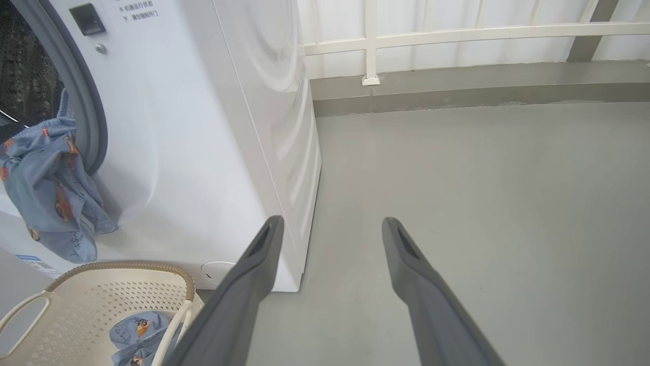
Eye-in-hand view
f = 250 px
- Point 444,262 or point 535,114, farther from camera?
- point 535,114
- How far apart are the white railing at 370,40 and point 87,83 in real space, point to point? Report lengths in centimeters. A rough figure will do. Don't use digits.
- eighty-three centimetres
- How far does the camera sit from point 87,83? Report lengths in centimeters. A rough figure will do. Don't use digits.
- twenty-three centimetres
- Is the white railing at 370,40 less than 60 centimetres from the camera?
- no
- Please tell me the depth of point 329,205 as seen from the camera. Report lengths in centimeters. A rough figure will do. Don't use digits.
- sixty-two centimetres
